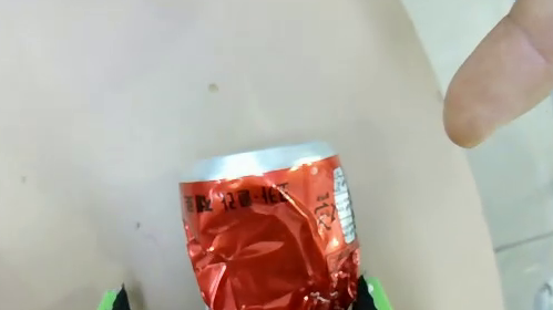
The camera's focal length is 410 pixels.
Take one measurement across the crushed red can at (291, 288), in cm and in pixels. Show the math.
True size ≈ 4.9 cm
Opposite edges: (204, 303), (358, 277)
Size in pixels = √((358 − 204)² + (303 − 277)²) = 156 px
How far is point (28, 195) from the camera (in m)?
0.150
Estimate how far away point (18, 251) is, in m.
0.151
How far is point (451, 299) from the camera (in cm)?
16.2
